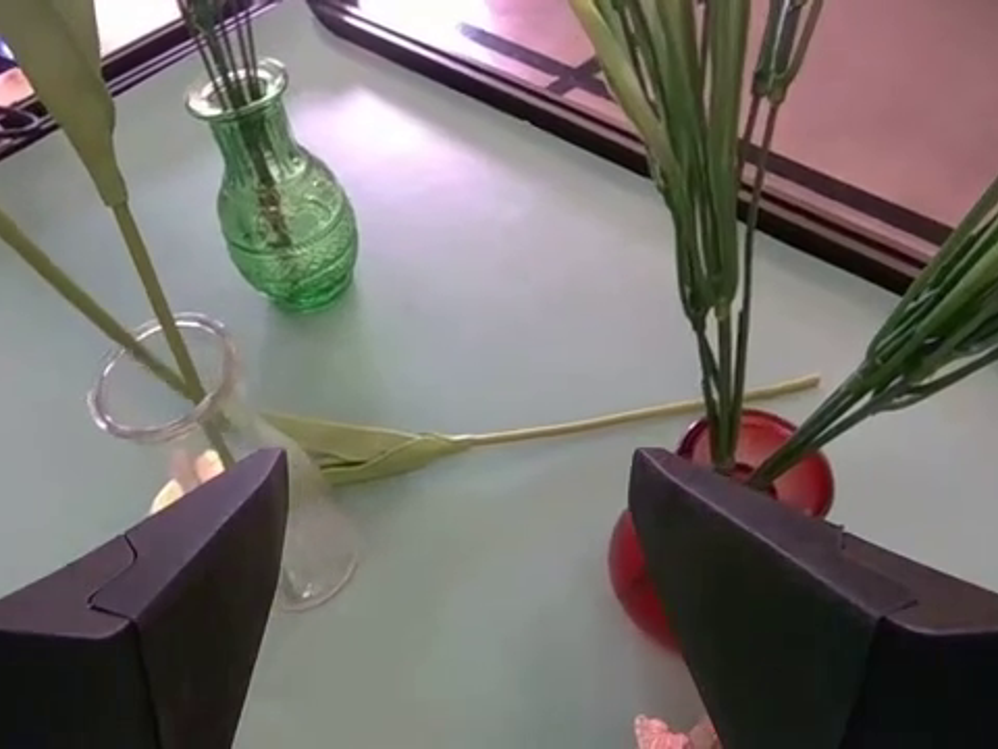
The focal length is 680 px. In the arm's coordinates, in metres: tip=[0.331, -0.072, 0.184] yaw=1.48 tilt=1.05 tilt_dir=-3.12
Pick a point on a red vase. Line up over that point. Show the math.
Red vase: at (801, 487)
Going straight down, the gripper lands at: (537, 725)
Gap right in the picture: about 0.083 m
Gap up in the picture: about 0.039 m
Picture right, in the arm's axes = (cos(yaw), sin(yaw)) = (cos(1.48), sin(1.48)) = (0.091, 0.996)
Picture up, in the arm's axes = (-sin(yaw), cos(yaw)) = (-0.996, 0.091)
Move = gap right * picture right + gap up * picture up = 0.083 * (0.091, 0.996) + 0.039 * (-0.996, 0.091) = (-0.031, 0.086) m
Goal = tip + move = (0.331, -0.072) + (-0.031, 0.086) = (0.300, 0.014) m
Length of the move = sqrt((-0.031)^2 + 0.086^2) = 0.091 m
Lined up before the move (within 0.02 m)? 0.091 >= 0.02, so no
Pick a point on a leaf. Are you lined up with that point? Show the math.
Leaf: at (362, 454)
Going straight down, the gripper lands at: (537, 725)
Gap right in the picture: about -0.068 m
Gap up in the picture: about 0.114 m
Picture right, in the arm's axes = (cos(yaw), sin(yaw)) = (cos(1.48), sin(1.48)) = (0.091, 0.996)
Picture up, in the arm's axes = (-sin(yaw), cos(yaw)) = (-0.996, 0.091)
Move = gap right * picture right + gap up * picture up = -0.068 * (0.091, 0.996) + 0.114 * (-0.996, 0.091) = (-0.120, -0.057) m
Goal = tip + move = (0.331, -0.072) + (-0.120, -0.057) = (0.211, -0.129) m
Length of the move = sqrt((-0.120)^2 + (-0.057)^2) = 0.133 m
Lined up (within 0.02 m)? 0.133 >= 0.02, so no
